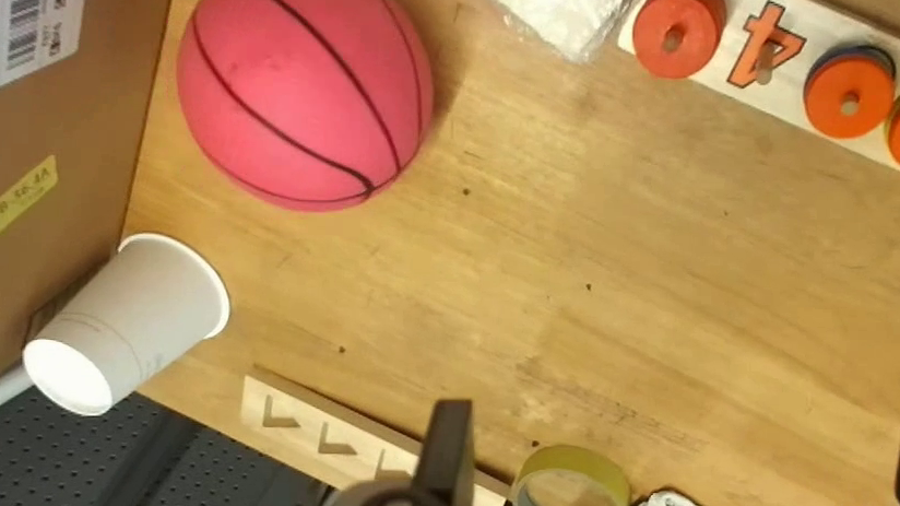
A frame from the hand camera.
The paper cup is the destination. Which way should the yellow tape roll be pushed: left or right?
left
If the yellow tape roll stays put, which way does the slotted strip go to reach it, right or left?
right
Toward which side of the frame must the ball be moved to get to the paper cup? Say left or right.
left
Relative to where the yellow tape roll is, is the ball farther from the lens or closer to it?
closer
In the robot's view, is the paper cup narrower than 0.1 metres?
yes
Can you tell whether the ball is farther from the camera or closer to it than the slotted strip?
closer
